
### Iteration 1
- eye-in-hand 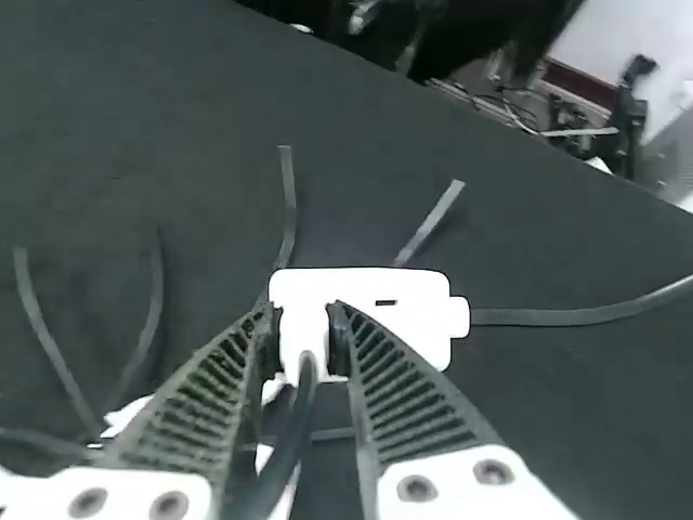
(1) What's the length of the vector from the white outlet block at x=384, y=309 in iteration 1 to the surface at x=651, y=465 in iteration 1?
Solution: 7.4 inches

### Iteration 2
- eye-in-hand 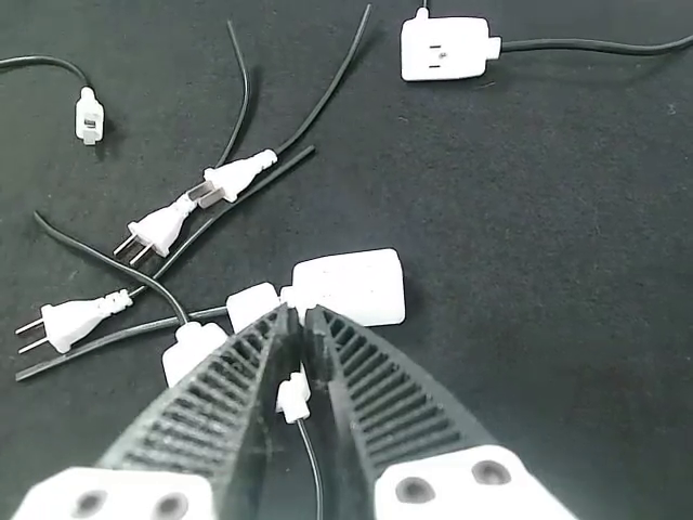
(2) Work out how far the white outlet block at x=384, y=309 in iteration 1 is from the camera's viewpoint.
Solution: 5.3 inches

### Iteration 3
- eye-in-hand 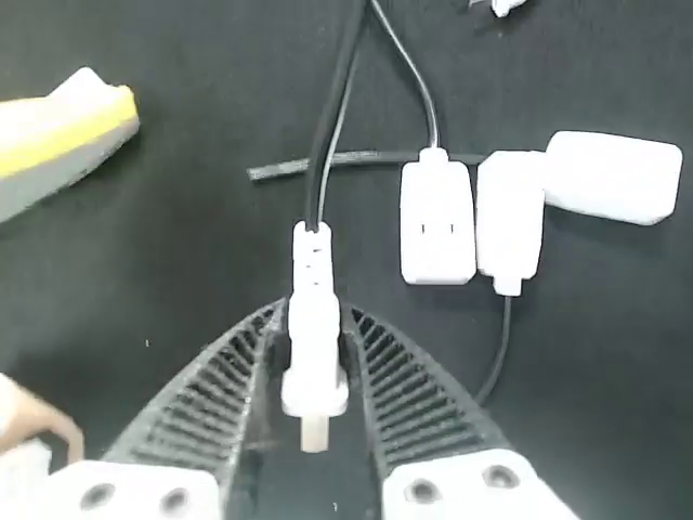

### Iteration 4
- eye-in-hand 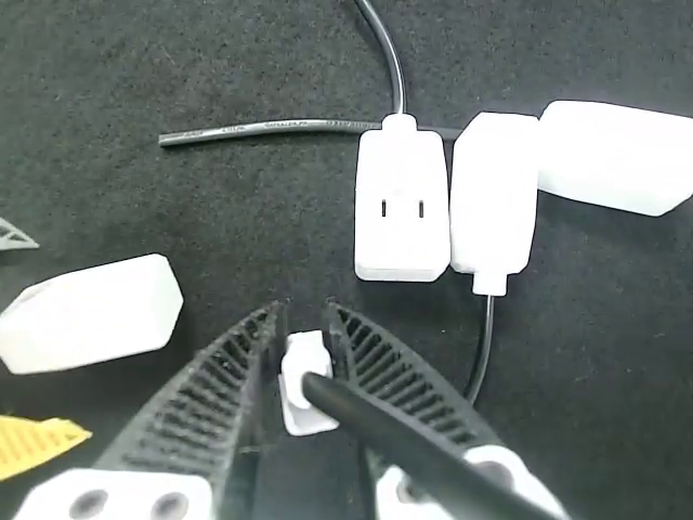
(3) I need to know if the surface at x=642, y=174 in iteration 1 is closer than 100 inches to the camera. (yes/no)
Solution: yes
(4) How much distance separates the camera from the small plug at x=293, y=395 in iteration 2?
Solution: 7.6 inches
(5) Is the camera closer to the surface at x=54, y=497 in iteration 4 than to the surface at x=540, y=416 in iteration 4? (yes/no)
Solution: yes
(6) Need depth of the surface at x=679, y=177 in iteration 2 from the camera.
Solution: 9.6 inches
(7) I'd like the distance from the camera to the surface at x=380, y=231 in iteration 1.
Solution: 10.6 inches
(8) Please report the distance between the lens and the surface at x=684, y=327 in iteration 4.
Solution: 6.6 inches
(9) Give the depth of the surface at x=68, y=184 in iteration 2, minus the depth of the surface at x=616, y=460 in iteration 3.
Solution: 3.4 inches
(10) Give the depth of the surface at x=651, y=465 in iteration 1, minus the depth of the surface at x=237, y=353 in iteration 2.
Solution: 4.8 inches
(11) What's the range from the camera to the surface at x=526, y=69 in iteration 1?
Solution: 56.2 inches
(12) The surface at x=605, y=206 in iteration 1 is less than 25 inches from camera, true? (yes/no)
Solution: yes
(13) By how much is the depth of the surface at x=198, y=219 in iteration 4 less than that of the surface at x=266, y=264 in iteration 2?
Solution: 2.8 inches
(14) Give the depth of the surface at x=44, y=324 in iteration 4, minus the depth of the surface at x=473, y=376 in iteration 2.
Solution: -2.5 inches
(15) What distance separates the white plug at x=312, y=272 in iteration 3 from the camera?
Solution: 5.4 inches
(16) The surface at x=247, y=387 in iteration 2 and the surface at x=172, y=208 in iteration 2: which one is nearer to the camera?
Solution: the surface at x=247, y=387 in iteration 2
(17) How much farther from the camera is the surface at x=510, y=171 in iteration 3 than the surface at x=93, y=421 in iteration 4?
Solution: 1.4 inches
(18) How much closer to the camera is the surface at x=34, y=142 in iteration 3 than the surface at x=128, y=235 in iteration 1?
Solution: 4.4 inches
